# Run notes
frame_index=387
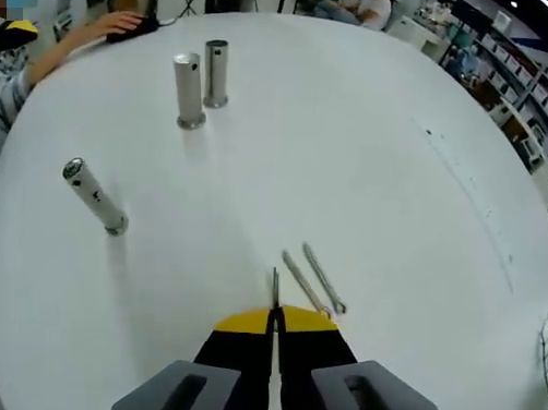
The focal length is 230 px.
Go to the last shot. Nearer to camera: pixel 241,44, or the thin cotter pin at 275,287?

the thin cotter pin at 275,287

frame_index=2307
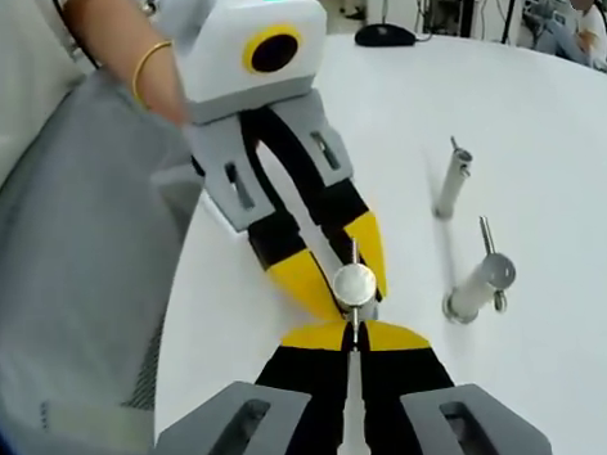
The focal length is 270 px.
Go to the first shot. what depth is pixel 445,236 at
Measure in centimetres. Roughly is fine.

approx. 18 cm

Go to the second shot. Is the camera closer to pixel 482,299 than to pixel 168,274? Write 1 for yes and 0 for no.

1

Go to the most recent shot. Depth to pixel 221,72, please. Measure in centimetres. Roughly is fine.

approx. 10 cm

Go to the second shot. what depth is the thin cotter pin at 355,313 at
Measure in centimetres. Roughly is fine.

approx. 12 cm

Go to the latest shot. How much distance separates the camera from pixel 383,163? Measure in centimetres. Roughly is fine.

approx. 23 cm

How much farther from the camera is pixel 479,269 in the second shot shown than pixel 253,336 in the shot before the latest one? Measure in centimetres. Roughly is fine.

3 cm

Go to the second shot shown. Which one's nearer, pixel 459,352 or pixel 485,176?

pixel 459,352

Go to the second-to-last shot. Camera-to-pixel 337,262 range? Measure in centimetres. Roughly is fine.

approx. 15 cm

